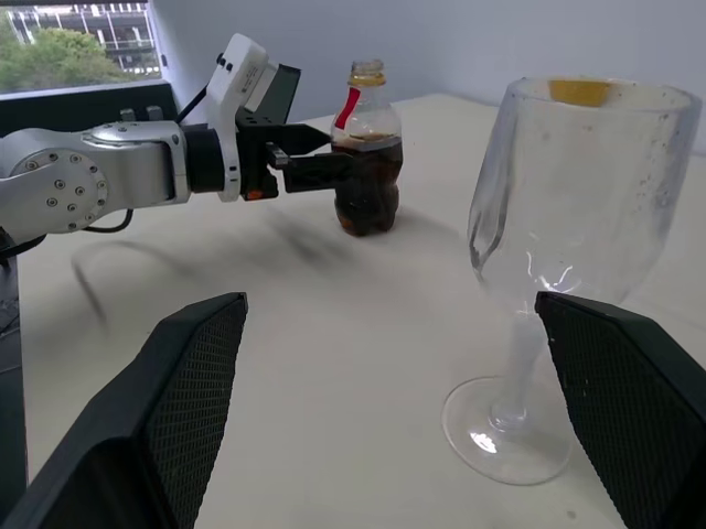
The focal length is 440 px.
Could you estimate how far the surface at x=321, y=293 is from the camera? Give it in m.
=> Around 0.351 meters.
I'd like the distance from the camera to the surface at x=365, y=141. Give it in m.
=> Around 0.372 meters.
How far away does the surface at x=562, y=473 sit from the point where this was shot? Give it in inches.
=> Around 8.7 inches.
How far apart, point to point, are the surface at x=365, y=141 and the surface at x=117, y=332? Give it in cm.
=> Around 24.8 centimeters.
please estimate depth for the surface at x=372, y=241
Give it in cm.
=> Around 41.6 centimeters.
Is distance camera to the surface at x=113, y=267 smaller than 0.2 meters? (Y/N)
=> N.
